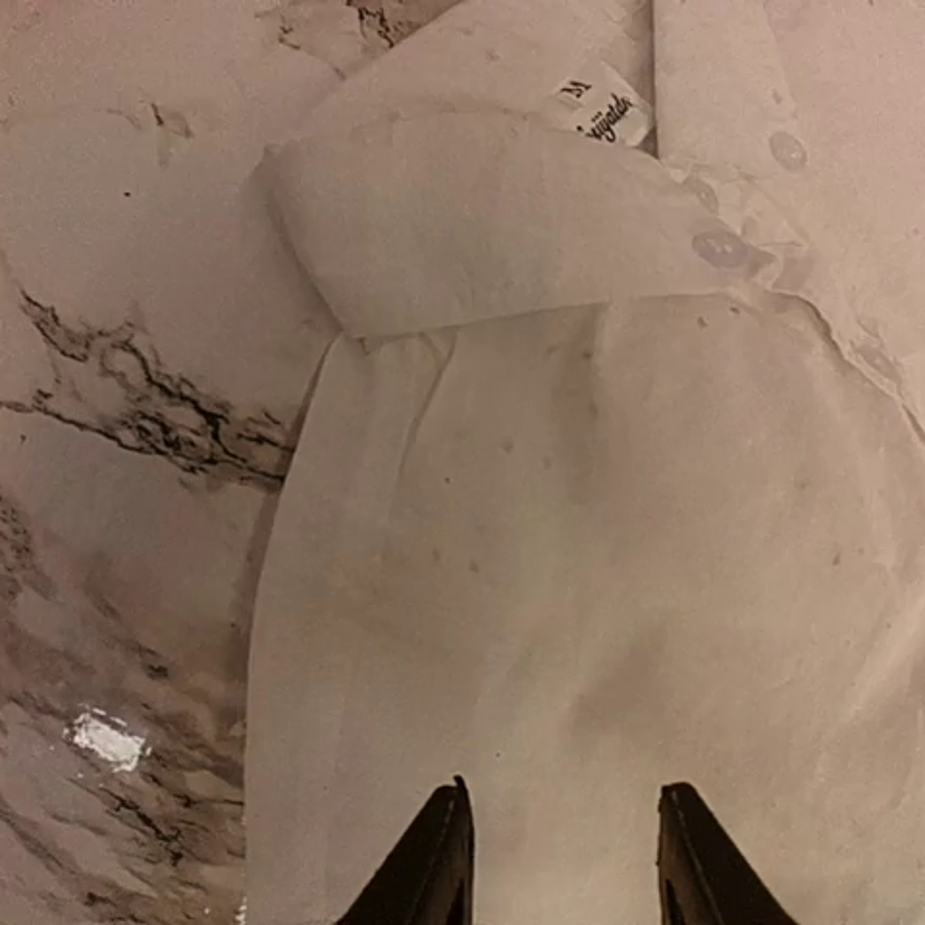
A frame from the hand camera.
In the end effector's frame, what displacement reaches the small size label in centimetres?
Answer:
Travel 0.8 cm to the right, 11.2 cm up and 11.7 cm forward.
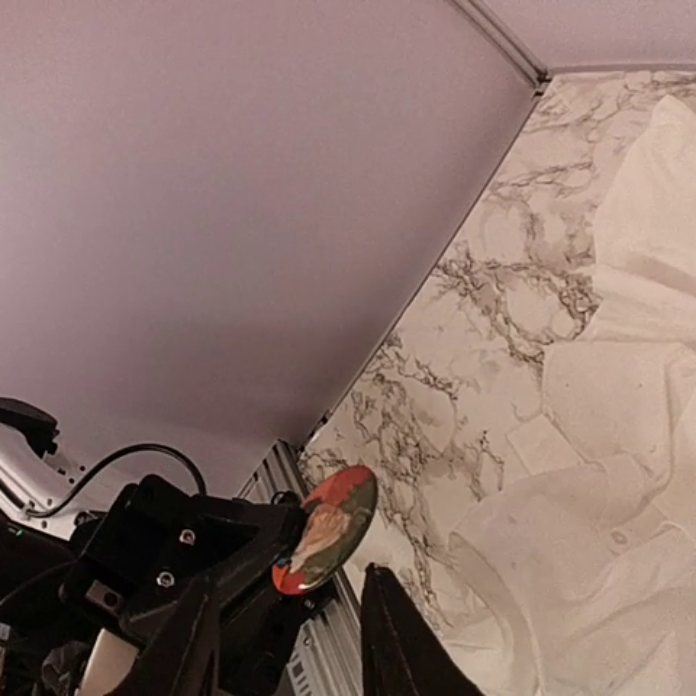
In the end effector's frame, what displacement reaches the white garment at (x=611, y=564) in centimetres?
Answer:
Travel 17.0 cm to the right, 10.2 cm down and 6.8 cm forward.
